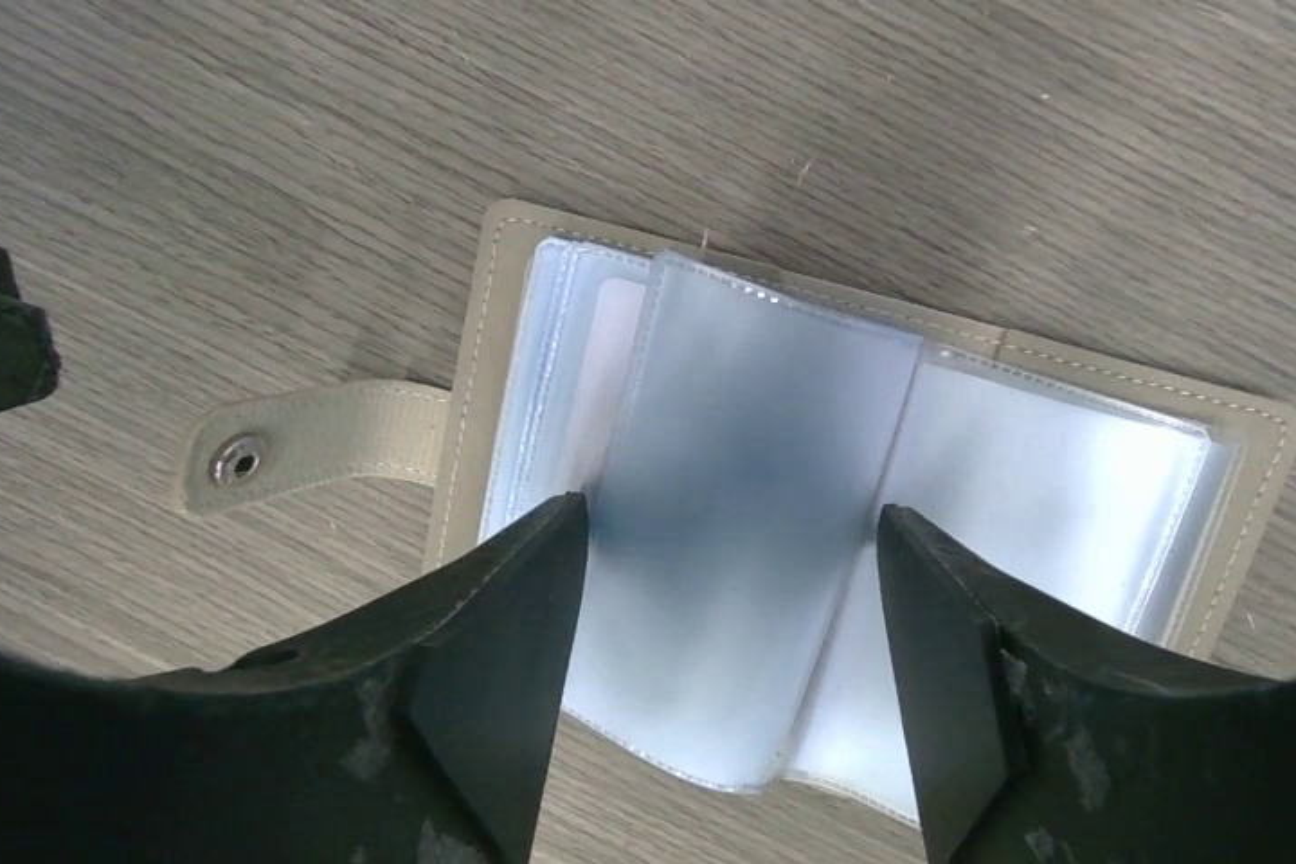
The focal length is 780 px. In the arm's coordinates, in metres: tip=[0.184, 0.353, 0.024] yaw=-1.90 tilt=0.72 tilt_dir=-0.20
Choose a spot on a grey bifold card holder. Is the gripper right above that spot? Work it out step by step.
Grey bifold card holder: at (755, 400)
Where the gripper would land: (724, 522)
Offset right in the image ≈ 0.006 m
Offset up in the image ≈ 0.025 m
Image right, in the arm's axes = (cos(yaw), sin(yaw)) = (cos(-1.90), sin(-1.90)) = (-0.323, -0.946)
Image up, in the arm's axes = (-sin(yaw), cos(yaw)) = (0.946, -0.323)
Move = offset right * image right + offset up * image up = 0.006 * (-0.323, -0.946) + 0.025 * (0.946, -0.323) = (0.022, -0.014) m
New position = tip + move = (0.184, 0.353) + (0.022, -0.014) = (0.206, 0.339) m
Length of the move = sqrt(0.022^2 + (-0.014)^2) = 0.026 m
Lined up (within 0.02 m)? 0.026 >= 0.02, so no
